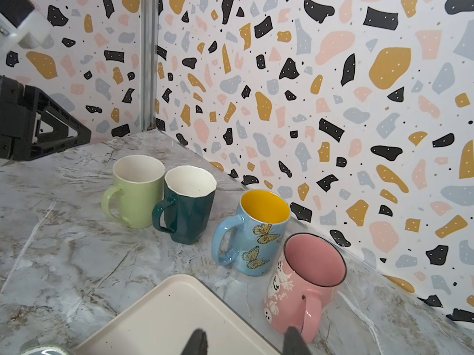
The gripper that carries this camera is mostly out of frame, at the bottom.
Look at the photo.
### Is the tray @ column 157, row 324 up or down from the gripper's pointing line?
down

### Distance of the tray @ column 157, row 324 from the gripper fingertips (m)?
~0.315 m

